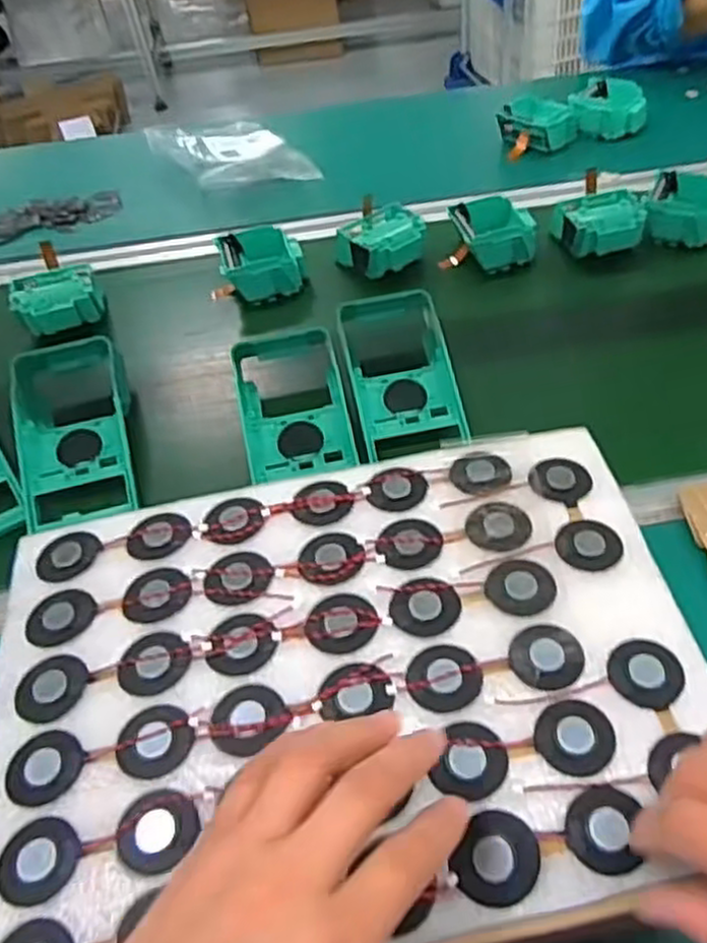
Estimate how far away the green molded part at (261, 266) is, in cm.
75.1
